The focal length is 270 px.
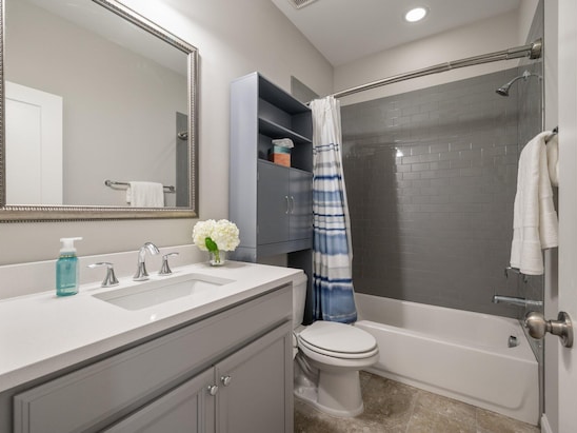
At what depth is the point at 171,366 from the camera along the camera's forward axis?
74 cm

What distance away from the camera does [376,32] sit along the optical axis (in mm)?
2249

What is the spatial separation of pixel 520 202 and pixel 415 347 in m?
1.09

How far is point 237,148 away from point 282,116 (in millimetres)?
611

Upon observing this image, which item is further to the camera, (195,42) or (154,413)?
(195,42)

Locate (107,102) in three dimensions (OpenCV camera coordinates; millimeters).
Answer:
(-732, -462, 1136)

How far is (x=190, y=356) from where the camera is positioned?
0.79 metres

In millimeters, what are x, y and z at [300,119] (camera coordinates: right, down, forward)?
(96, -743, 2104)

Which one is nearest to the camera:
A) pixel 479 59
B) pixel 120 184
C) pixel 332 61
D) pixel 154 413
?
pixel 154 413

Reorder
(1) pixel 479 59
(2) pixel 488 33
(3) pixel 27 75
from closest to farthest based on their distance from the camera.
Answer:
(3) pixel 27 75, (1) pixel 479 59, (2) pixel 488 33

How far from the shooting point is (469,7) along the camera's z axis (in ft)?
6.49

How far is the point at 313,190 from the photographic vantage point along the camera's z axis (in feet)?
6.73

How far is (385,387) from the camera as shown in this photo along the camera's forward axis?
182 cm

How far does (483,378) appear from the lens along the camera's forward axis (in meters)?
1.58

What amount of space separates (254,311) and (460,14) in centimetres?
258

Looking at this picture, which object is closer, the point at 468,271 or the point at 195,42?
the point at 195,42

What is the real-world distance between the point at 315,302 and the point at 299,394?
595 millimetres

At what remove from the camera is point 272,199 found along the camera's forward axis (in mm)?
1651

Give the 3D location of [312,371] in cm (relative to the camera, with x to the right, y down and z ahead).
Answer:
(16, 102, 179)

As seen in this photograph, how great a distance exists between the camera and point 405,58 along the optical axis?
2.43 meters

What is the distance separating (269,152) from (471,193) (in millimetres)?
1679

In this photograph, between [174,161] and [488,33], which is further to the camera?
[488,33]

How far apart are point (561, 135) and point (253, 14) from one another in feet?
6.15
